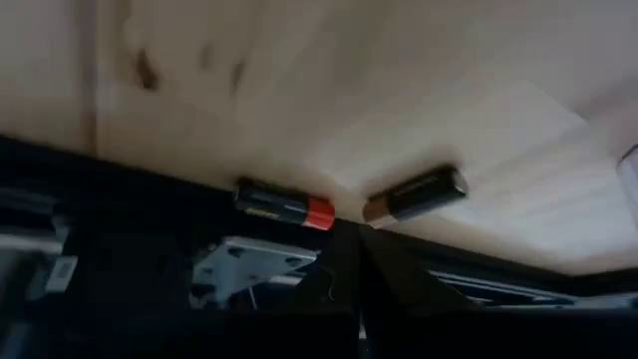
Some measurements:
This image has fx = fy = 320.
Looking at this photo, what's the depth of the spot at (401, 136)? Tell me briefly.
Roughly 11.4 cm from the viewpoint.
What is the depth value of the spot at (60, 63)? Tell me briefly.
Somewhere near 8.6 cm.
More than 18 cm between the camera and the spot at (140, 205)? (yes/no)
no
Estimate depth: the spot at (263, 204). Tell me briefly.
Close to 14.3 cm.
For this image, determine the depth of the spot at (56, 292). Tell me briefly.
12.0 cm.
